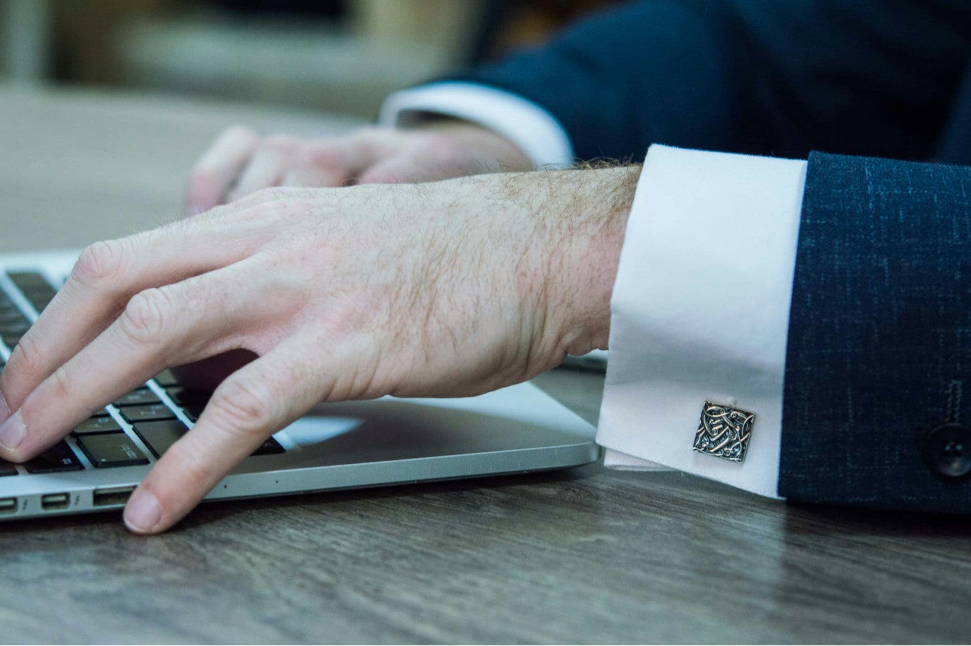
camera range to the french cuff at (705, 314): 17.9 inches
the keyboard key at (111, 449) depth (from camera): 17.0 inches
